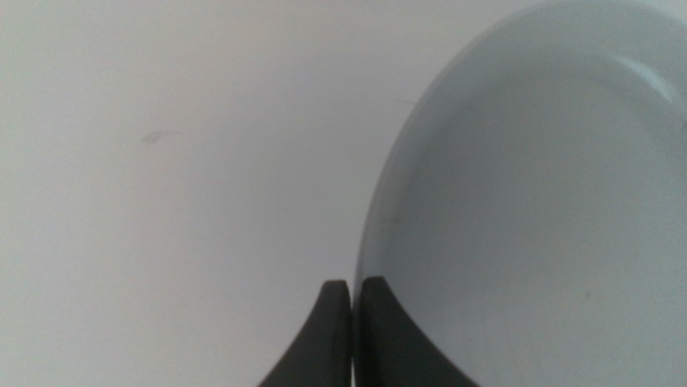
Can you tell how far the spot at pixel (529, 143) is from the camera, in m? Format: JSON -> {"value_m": 0.160}
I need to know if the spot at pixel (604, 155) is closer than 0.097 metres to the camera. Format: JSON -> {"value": false}
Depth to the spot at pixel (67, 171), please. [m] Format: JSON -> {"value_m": 0.273}
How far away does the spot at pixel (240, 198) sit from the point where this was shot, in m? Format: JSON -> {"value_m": 0.286}
